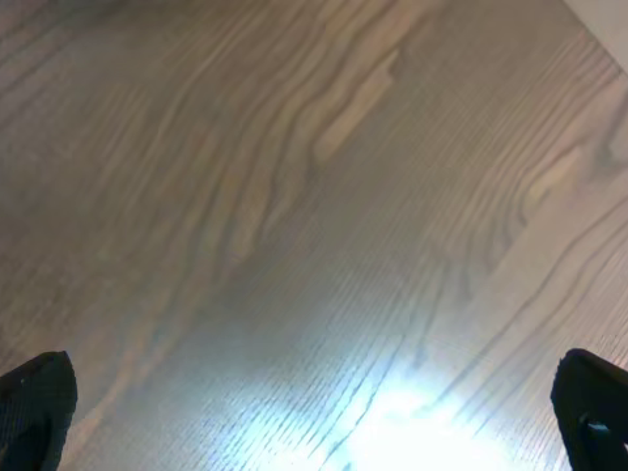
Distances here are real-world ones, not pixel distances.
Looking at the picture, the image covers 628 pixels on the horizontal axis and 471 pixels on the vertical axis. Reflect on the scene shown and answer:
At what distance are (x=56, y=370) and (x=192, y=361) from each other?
0.266m

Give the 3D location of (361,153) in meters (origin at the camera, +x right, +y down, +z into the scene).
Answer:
(0.041, -0.069, 0.359)

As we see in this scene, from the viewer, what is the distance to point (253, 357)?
34.6 centimetres

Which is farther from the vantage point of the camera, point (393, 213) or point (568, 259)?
point (568, 259)

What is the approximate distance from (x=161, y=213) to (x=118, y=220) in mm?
32

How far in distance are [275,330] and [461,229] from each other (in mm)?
186

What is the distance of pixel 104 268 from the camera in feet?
1.060

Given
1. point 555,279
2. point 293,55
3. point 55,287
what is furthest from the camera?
point 555,279

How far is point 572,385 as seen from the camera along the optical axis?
0.274ft

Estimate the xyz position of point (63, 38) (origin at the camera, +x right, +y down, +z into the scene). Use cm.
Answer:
(-18.5, -14.6, 31.4)

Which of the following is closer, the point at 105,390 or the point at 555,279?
the point at 105,390

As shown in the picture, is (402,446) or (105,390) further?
(402,446)

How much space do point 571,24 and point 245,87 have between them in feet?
1.035

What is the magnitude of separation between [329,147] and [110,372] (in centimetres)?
24.6

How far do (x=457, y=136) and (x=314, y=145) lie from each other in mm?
130

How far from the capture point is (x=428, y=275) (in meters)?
0.374

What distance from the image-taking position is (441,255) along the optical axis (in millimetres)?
375

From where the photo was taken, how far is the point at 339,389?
0.361m

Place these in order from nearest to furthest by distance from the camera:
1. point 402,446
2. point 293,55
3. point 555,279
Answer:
point 293,55
point 402,446
point 555,279

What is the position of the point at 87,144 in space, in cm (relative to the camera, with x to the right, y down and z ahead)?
(-17.0, -6.8, 31.9)

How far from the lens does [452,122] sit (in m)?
0.374

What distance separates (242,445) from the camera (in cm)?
34.6

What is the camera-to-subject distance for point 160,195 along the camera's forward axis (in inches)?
12.97
